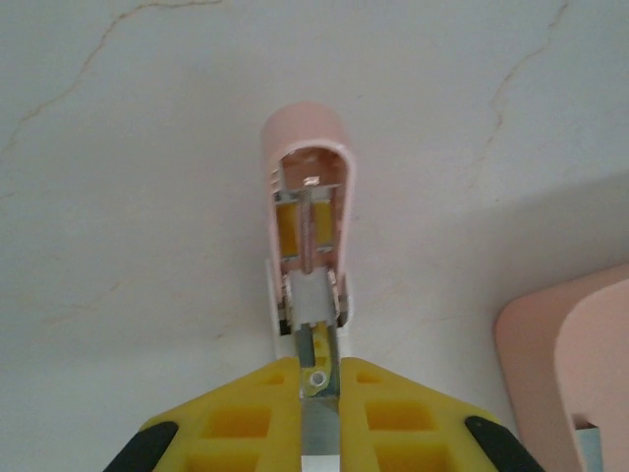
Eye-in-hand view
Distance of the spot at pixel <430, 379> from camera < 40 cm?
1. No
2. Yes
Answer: 2. Yes
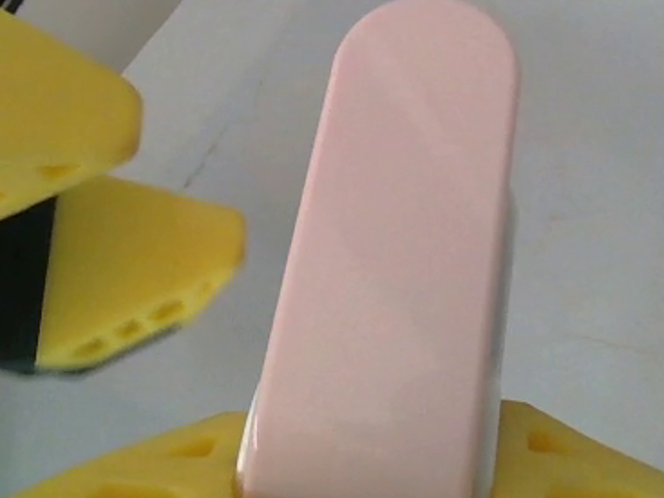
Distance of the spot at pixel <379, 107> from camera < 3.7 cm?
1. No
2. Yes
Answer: 1. No
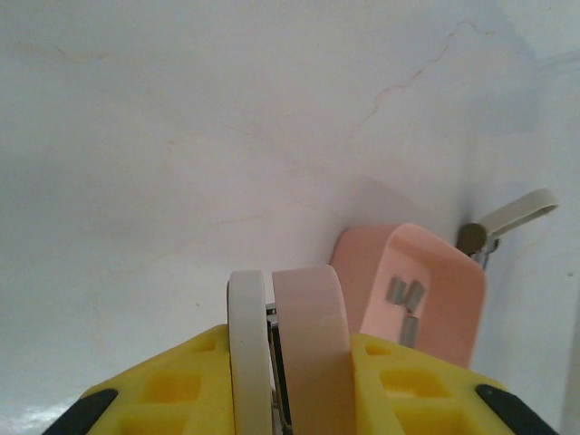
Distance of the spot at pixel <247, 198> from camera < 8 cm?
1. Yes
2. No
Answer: 2. No
